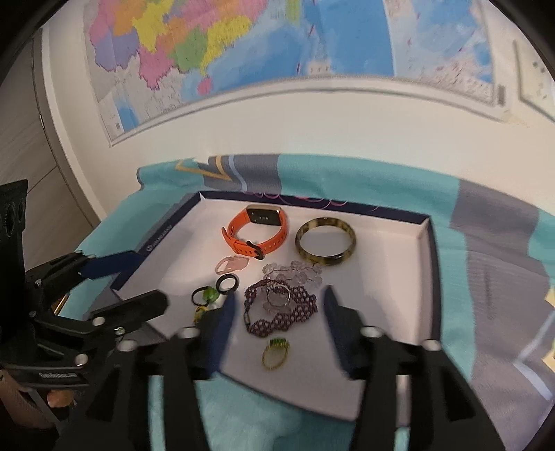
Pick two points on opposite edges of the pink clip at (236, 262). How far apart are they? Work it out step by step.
Actual span ~ 3.6 cm
Edges: (215, 267), (249, 260)
Apparent span = sqrt((249 - 215)**2 + (267 - 260)**2) = 35 px
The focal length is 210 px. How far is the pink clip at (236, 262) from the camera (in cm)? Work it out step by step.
Distance = focal length * actual span / apparent span = 210 * 3.6 / 35 = 21.6 cm
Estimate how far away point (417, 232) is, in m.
0.19
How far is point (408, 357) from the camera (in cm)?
6.2
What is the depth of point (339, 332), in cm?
8.0
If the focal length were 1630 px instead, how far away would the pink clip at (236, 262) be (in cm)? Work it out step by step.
Distance = focal length * actual span / apparent span = 1630 * 3.6 / 35 = 167.7 cm
